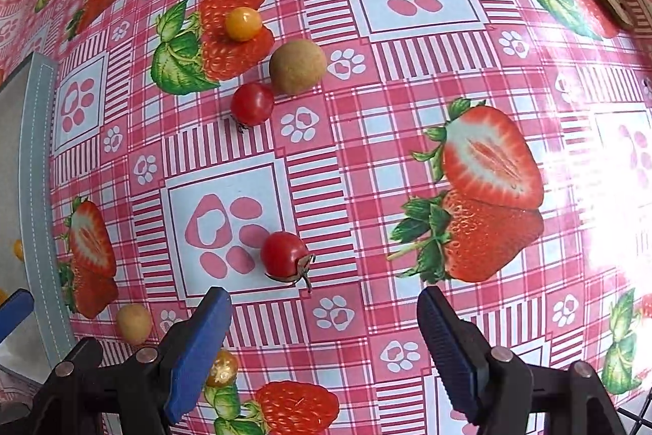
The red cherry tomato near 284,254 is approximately 2.3 cm in width.
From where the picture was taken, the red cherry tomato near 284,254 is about 13.4 cm away.
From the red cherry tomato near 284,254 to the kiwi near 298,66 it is 8.4 cm.
